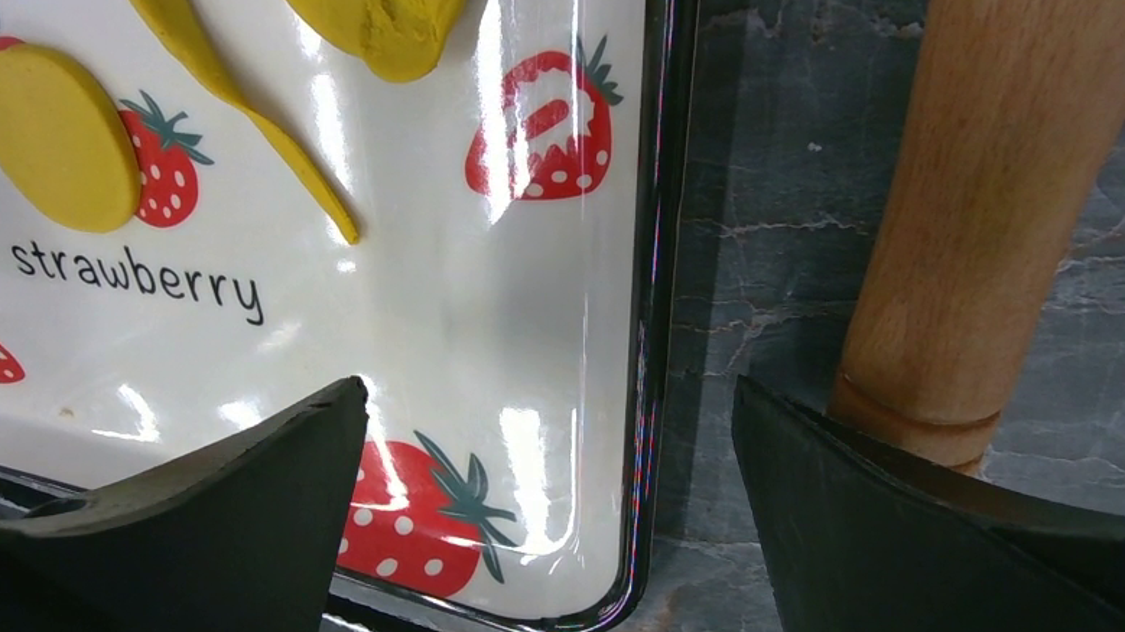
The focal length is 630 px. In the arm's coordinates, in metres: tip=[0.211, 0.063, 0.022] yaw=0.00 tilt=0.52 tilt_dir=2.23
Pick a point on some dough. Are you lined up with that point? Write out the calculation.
Dough: pixel (48, 120)
Spot straight below the gripper: (566, 361)
Offset right in the image ≈ -0.151 m
Offset up in the image ≈ 0.053 m
Image right, in the arm's axes = (cos(yaw), sin(yaw)) = (cos(0.00), sin(0.00)) = (1.000, 0.000)
Image up, in the arm's axes = (-sin(yaw), cos(yaw)) = (0.000, 1.000)
Move = offset right · image right + offset up · image up = -0.151 · (1.000, 0.000) + 0.053 · (0.000, 1.000) = (-0.151, 0.053) m
Goal = tip + move = (0.211, 0.063) + (-0.151, 0.053) = (0.060, 0.116) m
Distance to move = √((-0.151)² + 0.053²) = 0.160 m
Lined up (within 0.02 m)? 0.160 ≥ 0.02, so no
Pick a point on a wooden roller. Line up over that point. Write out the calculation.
Wooden roller: pixel (1043, 42)
Spot straight below the gripper: (566, 361)
Offset right in the image ≈ 0.073 m
Offset up in the image ≈ 0.079 m
Image right, in the arm's axes = (cos(yaw), sin(yaw)) = (cos(0.00), sin(0.00)) = (1.000, 0.000)
Image up, in the arm's axes = (-sin(yaw), cos(yaw)) = (0.000, 1.000)
Move = offset right · image right + offset up · image up = 0.073 · (1.000, 0.000) + 0.079 · (0.000, 1.000) = (0.073, 0.079) m
Goal = tip + move = (0.211, 0.063) + (0.073, 0.079) = (0.284, 0.142) m
Distance to move = √(0.073² + 0.079²) = 0.108 m
Lined up before the move (within 0.02 m)? 0.108 ≥ 0.02, so no
